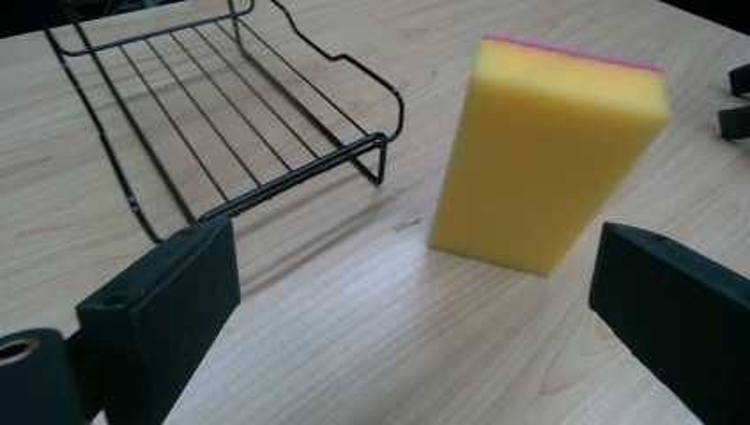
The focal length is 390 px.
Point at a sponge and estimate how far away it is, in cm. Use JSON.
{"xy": [566, 114], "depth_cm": 13.8}
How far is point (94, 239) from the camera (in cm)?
20.9
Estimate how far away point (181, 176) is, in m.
0.242
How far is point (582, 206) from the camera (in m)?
0.167
